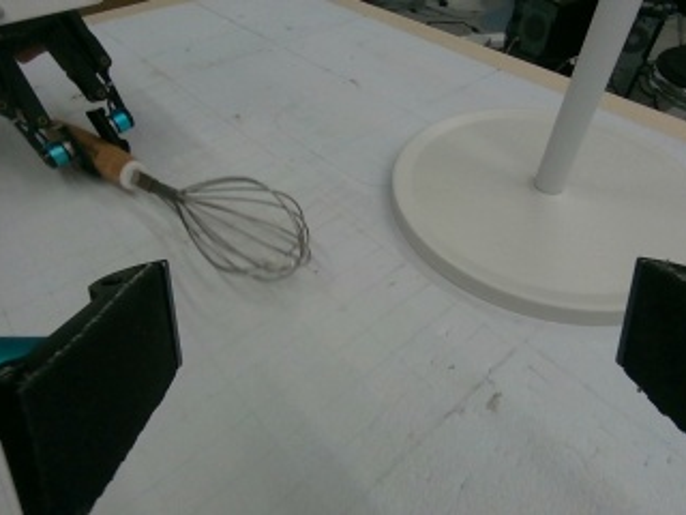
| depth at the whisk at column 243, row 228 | 296 millimetres |
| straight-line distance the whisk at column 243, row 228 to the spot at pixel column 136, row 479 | 153 millimetres |
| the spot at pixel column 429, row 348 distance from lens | 231 millimetres |
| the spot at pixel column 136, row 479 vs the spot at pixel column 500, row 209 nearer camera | the spot at pixel column 136, row 479 |
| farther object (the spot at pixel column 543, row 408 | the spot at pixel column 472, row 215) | the spot at pixel column 472, row 215 |
